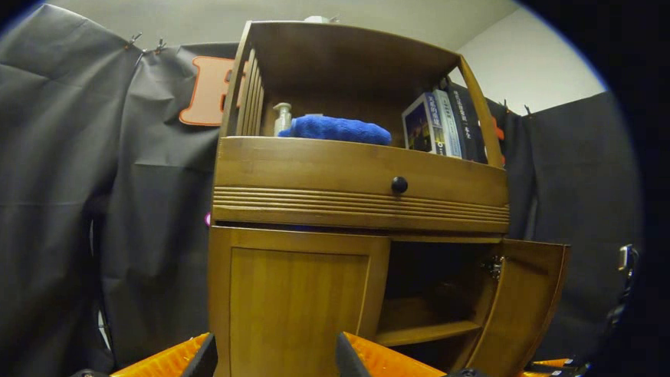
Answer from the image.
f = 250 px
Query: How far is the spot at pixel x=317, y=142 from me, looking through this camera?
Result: 36.5 cm.
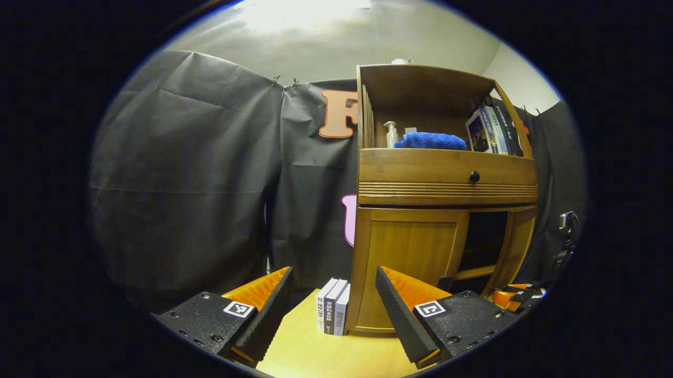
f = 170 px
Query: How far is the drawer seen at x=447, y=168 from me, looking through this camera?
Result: 31.6 cm.
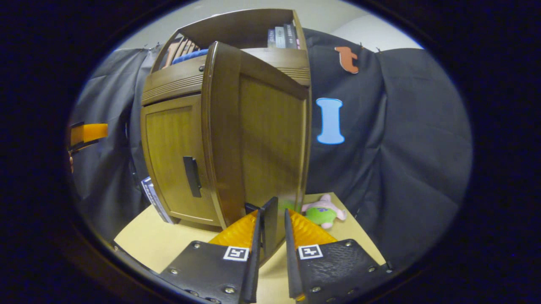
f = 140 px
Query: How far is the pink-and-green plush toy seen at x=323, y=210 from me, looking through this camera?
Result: 55.0 cm.
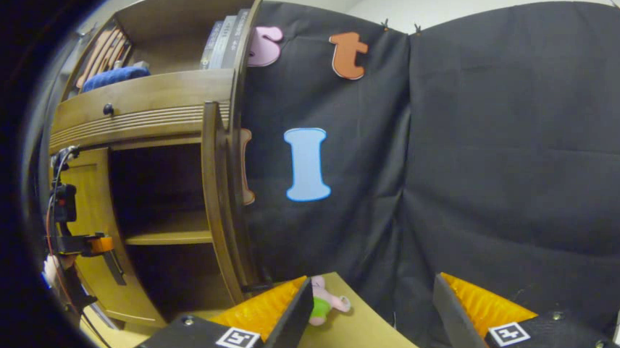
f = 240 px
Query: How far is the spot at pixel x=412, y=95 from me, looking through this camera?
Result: 94.4 cm.
